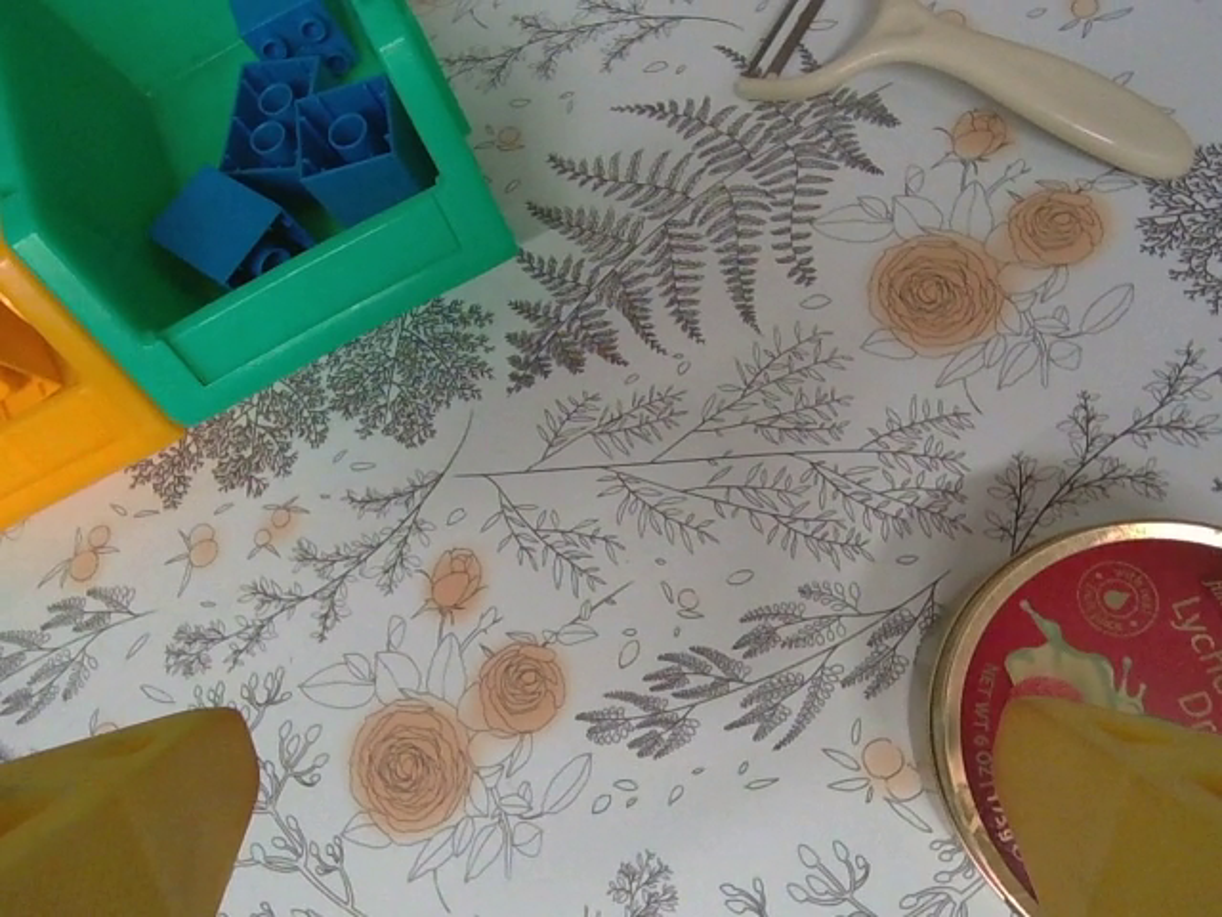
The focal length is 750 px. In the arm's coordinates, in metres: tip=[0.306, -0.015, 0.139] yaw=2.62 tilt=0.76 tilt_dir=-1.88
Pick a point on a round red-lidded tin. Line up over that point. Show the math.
Round red-lidded tin: pixel (1104, 616)
Where the gripper would land: (711, 709)
Gap right in the image ≈ 0.092 m
Gap up in the image ≈ 0.018 m
Image right, in the arm's axes = (cos(yaw), sin(yaw)) = (cos(2.62), sin(2.62)) = (-0.867, 0.498)
Image up, in the arm's axes = (-sin(yaw), cos(yaw)) = (-0.498, -0.867)
Move = gap right · image right + gap up · image up = 0.092 · (-0.867, 0.498) + 0.018 · (-0.498, -0.867) = (-0.089, 0.030) m
Goal = tip + move = (0.306, -0.015) + (-0.089, 0.030) = (0.217, 0.015) m
Length of the move = √((-0.089)² + 0.030²) = 0.094 m
Lined up before moving (within 0.02 m)? 0.094 ≥ 0.02, so no
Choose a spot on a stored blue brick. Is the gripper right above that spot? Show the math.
Stored blue brick: pixel (222, 228)
Where the gripper would land: (711, 709)
Gap right in the image ≈ -0.147 m
Gap up in the image ≈ 0.151 m
Image right, in the arm's axes = (cos(yaw), sin(yaw)) = (cos(2.62), sin(2.62)) = (-0.867, 0.498)
Image up, in the arm's axes = (-sin(yaw), cos(yaw)) = (-0.498, -0.867)
Move = gap right · image right + gap up · image up = -0.147 · (-0.867, 0.498) + 0.151 · (-0.498, -0.867) = (0.052, -0.204) m
Goal = tip + move = (0.306, -0.015) + (0.052, -0.204) = (0.358, -0.219) m
Length of the move = √(0.052² + (-0.204)²) = 0.211 m
Lined up (within 0.02 m)? 0.211 ≥ 0.02, so no
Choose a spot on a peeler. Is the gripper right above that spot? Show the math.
Peeler: pixel (1062, 96)
Where the gripper would land: (711, 709)
Gap right in the image ≈ 0.116 m
Gap up in the image ≈ 0.171 m
Image right, in the arm's axes = (cos(yaw), sin(yaw)) = (cos(2.62), sin(2.62)) = (-0.867, 0.498)
Image up, in the arm's axes = (-sin(yaw), cos(yaw)) = (-0.498, -0.867)
Move = gap right · image right + gap up · image up = 0.116 · (-0.867, 0.498) + 0.171 · (-0.498, -0.867) = (-0.186, -0.090) m
Goal = tip + move = (0.306, -0.015) + (-0.186, -0.090) = (0.120, -0.105) m
Length of the move = √((-0.186)² + (-0.090)²) = 0.207 m
Lined up (within 0.02 m)? 0.207 ≥ 0.02, so no
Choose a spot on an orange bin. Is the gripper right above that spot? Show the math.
Orange bin: pixel (79, 421)
Where the gripper would land: (711, 709)
Gap right in the image ≈ -0.183 m
Gap up in the image ≈ 0.086 m
Image right, in the arm's axes = (cos(yaw), sin(yaw)) = (cos(2.62), sin(2.62)) = (-0.867, 0.498)
Image up, in the arm's axes = (-sin(yaw), cos(yaw)) = (-0.498, -0.867)
Move = gap right · image right + gap up · image up = -0.183 · (-0.867, 0.498) + 0.086 · (-0.498, -0.867) = (0.116, -0.166) m
Goal = tip + move = (0.306, -0.015) + (0.116, -0.166) = (0.422, -0.181) m
Length of the move = √(0.116² + (-0.166)²) = 0.203 m
Lined up (within 0.02 m)? 0.203 ≥ 0.02, so no
